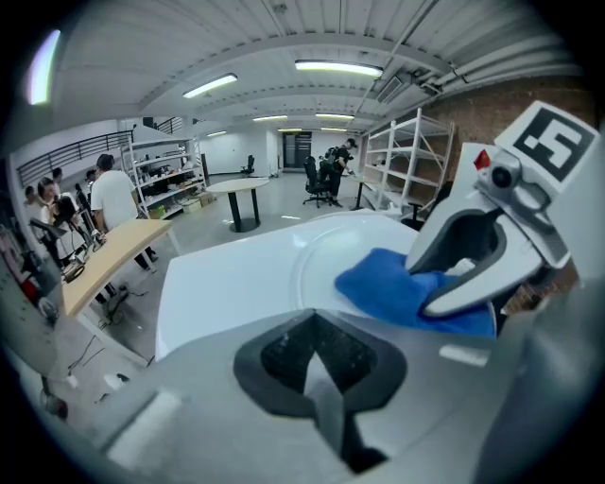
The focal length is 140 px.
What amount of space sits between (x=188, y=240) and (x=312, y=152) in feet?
17.898

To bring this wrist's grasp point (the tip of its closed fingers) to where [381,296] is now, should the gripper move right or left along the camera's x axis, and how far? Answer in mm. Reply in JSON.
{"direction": "right", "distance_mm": 45}

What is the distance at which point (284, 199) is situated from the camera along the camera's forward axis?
3472mm

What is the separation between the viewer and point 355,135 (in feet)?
16.037

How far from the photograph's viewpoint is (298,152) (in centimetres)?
540.8

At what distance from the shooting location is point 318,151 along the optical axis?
5.341m

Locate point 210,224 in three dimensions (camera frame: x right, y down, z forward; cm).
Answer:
(-186.3, -28.3, 237.9)

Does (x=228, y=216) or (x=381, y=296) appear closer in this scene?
(x=381, y=296)

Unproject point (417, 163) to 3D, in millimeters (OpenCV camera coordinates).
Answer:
(2089, -1463, 2115)

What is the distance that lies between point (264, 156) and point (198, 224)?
4269mm

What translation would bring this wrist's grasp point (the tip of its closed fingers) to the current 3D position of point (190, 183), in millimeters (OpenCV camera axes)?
(-3071, -1502, 2813)

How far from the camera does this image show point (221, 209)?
3.007m

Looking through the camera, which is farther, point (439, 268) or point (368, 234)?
point (368, 234)

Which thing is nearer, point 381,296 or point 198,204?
point 381,296

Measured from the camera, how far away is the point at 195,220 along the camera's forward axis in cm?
250.2

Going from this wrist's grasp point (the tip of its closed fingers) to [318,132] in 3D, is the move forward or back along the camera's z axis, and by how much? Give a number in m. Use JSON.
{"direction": "forward", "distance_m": 4.849}

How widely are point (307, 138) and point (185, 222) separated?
5296 millimetres

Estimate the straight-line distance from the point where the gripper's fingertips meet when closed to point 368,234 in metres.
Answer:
0.176

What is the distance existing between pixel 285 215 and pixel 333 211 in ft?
3.368

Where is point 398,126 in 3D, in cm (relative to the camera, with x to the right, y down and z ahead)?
(151.5, -190.4, 175.2)

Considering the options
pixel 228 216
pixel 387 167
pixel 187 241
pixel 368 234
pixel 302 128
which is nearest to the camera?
pixel 368 234

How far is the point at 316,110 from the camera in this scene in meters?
3.751

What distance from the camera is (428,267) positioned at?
98 millimetres

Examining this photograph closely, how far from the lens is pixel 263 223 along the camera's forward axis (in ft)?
7.992

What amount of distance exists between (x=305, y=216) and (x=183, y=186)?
3160 millimetres

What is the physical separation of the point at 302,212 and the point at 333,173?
1221 millimetres

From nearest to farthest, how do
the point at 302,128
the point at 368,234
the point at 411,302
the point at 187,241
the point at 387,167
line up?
1. the point at 411,302
2. the point at 368,234
3. the point at 187,241
4. the point at 387,167
5. the point at 302,128
